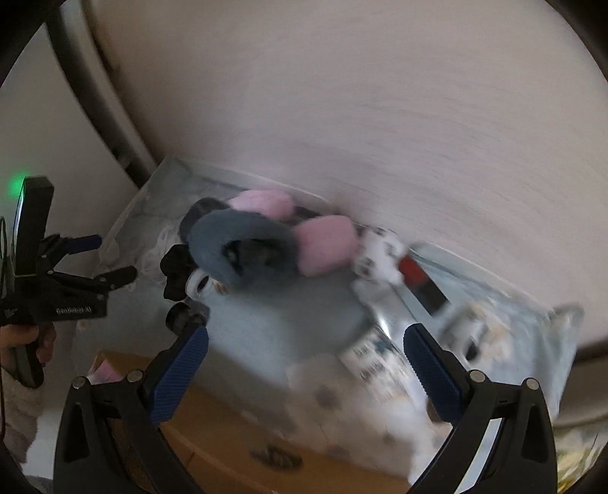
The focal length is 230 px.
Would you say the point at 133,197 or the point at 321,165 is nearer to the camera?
the point at 321,165

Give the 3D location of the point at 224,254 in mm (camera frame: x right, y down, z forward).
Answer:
(-62, -2, 176)

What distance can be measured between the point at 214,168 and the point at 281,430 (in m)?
0.33

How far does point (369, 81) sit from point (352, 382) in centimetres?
25.0

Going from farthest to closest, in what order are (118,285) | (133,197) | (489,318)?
(133,197)
(489,318)
(118,285)

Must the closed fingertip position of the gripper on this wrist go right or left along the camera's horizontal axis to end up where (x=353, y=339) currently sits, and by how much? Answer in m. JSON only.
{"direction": "right", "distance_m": 0.050}

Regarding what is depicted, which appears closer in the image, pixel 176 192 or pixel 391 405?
pixel 391 405

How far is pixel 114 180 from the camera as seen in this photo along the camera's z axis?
23.8 cm

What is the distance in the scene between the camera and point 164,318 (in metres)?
0.23

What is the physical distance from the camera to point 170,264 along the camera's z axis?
217 mm

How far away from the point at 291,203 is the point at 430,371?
0.752 feet

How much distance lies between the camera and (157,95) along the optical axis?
191 mm

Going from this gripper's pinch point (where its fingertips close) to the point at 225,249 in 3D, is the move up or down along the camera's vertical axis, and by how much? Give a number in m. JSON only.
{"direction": "up", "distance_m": 0.042}

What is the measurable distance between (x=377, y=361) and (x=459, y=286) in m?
0.13

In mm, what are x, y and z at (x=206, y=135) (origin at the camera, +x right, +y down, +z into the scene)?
(-115, -146, 235)

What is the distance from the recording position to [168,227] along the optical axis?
280 millimetres

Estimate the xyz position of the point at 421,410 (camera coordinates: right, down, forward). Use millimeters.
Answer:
(124, 160, 179)

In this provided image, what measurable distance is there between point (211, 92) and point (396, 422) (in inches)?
14.73

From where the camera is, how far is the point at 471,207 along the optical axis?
153 millimetres

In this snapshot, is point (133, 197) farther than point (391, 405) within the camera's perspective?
Yes

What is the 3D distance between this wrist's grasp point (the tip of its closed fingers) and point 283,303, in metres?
0.11

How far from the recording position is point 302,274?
0.819ft

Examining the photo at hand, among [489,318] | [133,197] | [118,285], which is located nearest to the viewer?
[118,285]

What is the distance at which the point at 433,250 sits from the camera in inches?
8.71

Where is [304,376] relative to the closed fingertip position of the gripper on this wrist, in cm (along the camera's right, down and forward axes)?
(0.1, 7.9, 7.5)

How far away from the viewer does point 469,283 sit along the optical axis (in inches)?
8.58

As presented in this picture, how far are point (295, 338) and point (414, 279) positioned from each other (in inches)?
5.51
